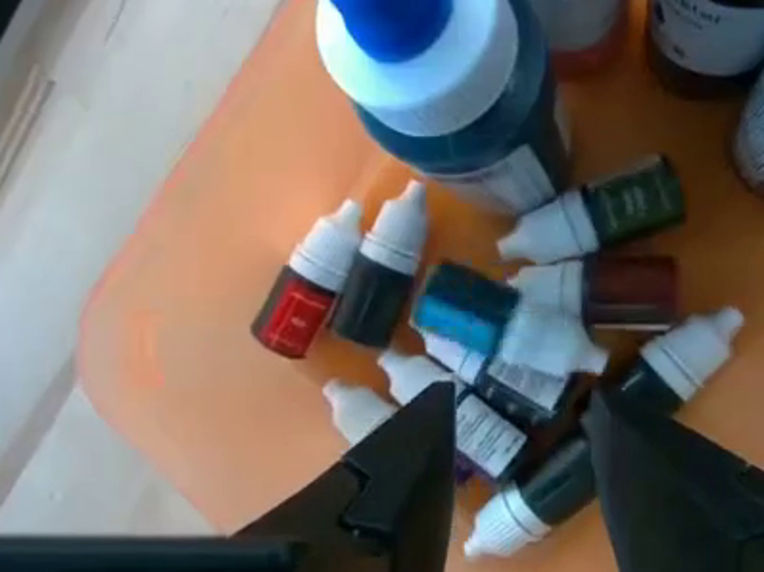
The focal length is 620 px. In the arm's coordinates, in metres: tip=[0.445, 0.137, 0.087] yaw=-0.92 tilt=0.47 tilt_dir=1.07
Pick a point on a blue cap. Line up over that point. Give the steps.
Blue cap: at (417, 45)
Spot straight below the gripper: (555, 400)
Offset right in the image ≈ -0.010 m
Offset up in the image ≈ 0.051 m
Image right, in the arm's axes = (cos(yaw), sin(yaw)) = (cos(-0.92), sin(-0.92)) = (0.606, -0.796)
Image up, in the arm's axes = (-sin(yaw), cos(yaw)) = (0.796, 0.606)
Move = offset right × image right + offset up × image up = -0.010 × (0.606, -0.796) + 0.051 × (0.796, 0.606) = (0.035, 0.039) m
New position = tip + move = (0.445, 0.137) + (0.035, 0.039) = (0.480, 0.176) m
Distance to move = √(0.035² + 0.039²) = 0.052 m
Lined up before moving (within 0.02 m)? 0.052 ≥ 0.02, so no
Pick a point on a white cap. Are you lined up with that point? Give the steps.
White cap: at (521, 505)
Spot straight below the gripper: (555, 400)
Offset right in the image ≈ -0.010 m
Offset up in the image ≈ -0.028 m
Image right, in the arm's axes = (cos(yaw), sin(yaw)) = (cos(-0.92), sin(-0.92)) = (0.606, -0.796)
Image up, in the arm's axes = (-sin(yaw), cos(yaw)) = (0.796, 0.606)
Move = offset right × image right + offset up × image up = -0.010 × (0.606, -0.796) + (-0.028) × (0.796, 0.606) = (-0.028, -0.009) m
New position = tip + move = (0.445, 0.137) + (-0.028, -0.009) = (0.417, 0.128) m
Distance to move = √((-0.028)² + (-0.009)²) = 0.029 m
Lined up (within 0.02 m)? 0.029 ≥ 0.02, so no
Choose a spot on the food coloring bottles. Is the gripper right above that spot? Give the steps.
Food coloring bottles: at (492, 313)
Spot straight below the gripper: (555, 400)
Offset right in the image ≈ -0.014 m
Offset up in the image ≈ 0.021 m
Image right, in the arm's axes = (cos(yaw), sin(yaw)) = (cos(-0.92), sin(-0.92)) = (0.606, -0.796)
Image up, in the arm's axes = (-sin(yaw), cos(yaw)) = (0.796, 0.606)
Move = offset right × image right + offset up × image up = -0.014 × (0.606, -0.796) + 0.021 × (0.796, 0.606) = (0.008, 0.024) m
New position = tip + move = (0.445, 0.137) + (0.008, 0.024) = (0.453, 0.161) m
Distance to move = √(0.008² + 0.024²) = 0.025 m
Lined up (within 0.02 m)? 0.025 ≥ 0.02, so no
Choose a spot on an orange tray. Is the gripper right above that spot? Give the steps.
Orange tray: at (148, 344)
Spot straight below the gripper: (555, 400)
Offset right in the image ≈ -0.137 m
Offset up in the image ≈ 0.015 m
Image right, in the arm's axes = (cos(yaw), sin(yaw)) = (cos(-0.92), sin(-0.92)) = (0.606, -0.796)
Image up, in the arm's axes = (-sin(yaw), cos(yaw)) = (0.796, 0.606)
Move = offset right × image right + offset up × image up = -0.137 × (0.606, -0.796) + 0.015 × (0.796, 0.606) = (-0.071, 0.118) m
New position = tip + move = (0.445, 0.137) + (-0.071, 0.118) = (0.374, 0.255) m
Distance to move = √((-0.071)² + 0.118²) = 0.138 m
Lined up (within 0.02 m)? 0.138 ≥ 0.02, so no
